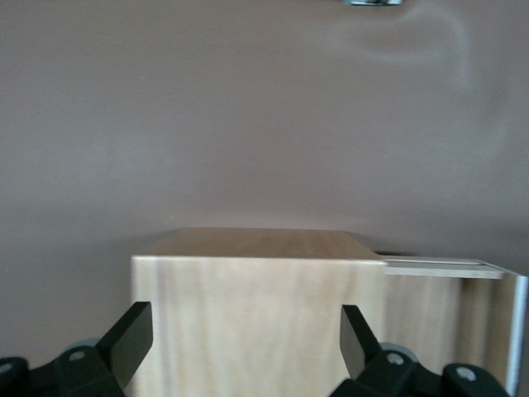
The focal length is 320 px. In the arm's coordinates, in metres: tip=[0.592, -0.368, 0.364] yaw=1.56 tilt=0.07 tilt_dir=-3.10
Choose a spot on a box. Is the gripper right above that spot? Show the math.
Box: pixel (257, 307)
Spot straight below the gripper: (257, 260)
Gap right in the image ≈ -0.001 m
Gap up in the image ≈ -0.049 m
Image right, in the arm's axes = (cos(yaw), sin(yaw)) = (cos(1.56), sin(1.56)) = (0.011, 1.000)
Image up, in the arm's axes = (-sin(yaw), cos(yaw)) = (-1.000, 0.011)
Move = gap right * image right + gap up * image up = -0.001 * (0.011, 1.000) + (-0.049) * (-1.000, 0.011) = (0.049, -0.002) m
New position = tip + move = (0.592, -0.368) + (0.049, -0.002) = (0.641, -0.370) m
Length of the move = sqrt(0.049^2 + (-0.002)^2) = 0.049 m
Lined up (within 0.02 m)? 0.049 >= 0.02, so no
